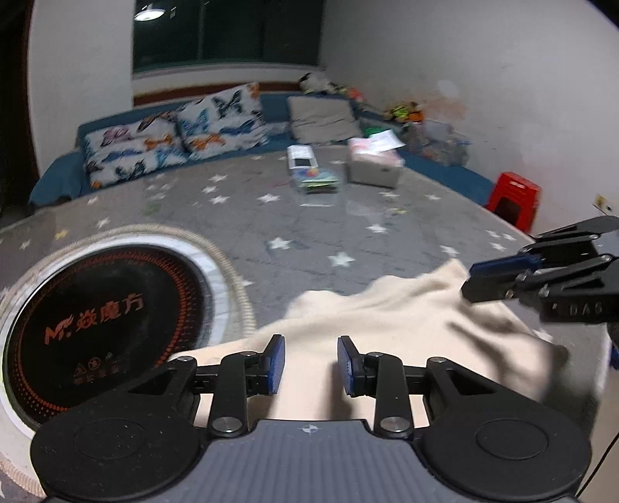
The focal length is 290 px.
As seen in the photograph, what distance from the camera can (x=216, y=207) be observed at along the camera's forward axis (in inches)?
14.32

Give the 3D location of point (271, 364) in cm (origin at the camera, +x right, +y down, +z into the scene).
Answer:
(-1.6, 3.7, 11.0)

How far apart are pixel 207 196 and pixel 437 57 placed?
91.87 inches

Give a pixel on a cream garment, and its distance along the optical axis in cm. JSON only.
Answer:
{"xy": [391, 329], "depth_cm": 19.4}

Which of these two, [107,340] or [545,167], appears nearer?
[107,340]

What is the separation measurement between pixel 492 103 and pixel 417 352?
2190mm

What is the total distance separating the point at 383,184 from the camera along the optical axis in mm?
467

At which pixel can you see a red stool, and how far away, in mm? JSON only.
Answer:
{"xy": [515, 197], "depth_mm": 1382}

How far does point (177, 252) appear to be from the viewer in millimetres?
287

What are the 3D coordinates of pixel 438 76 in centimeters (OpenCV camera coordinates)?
(101.5, -155.4, 172.9)

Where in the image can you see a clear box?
[317,182]

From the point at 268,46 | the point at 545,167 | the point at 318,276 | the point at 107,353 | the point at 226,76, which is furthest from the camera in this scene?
the point at 268,46

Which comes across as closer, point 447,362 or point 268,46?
point 447,362

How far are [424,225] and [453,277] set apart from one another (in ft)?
0.475

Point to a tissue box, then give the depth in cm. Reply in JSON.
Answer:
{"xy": [373, 166], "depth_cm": 45.0}

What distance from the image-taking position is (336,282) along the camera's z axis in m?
0.261

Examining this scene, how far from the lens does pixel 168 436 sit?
0.049 meters

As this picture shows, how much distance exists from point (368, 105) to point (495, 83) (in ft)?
4.148

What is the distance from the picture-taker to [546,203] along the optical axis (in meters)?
1.433

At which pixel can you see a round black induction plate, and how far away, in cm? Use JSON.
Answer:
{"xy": [97, 325], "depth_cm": 19.7}

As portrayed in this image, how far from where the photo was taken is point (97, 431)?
44mm

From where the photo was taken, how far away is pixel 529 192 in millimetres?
1295

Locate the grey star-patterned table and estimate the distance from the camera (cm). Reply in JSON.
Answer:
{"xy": [271, 217], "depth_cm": 35.1}
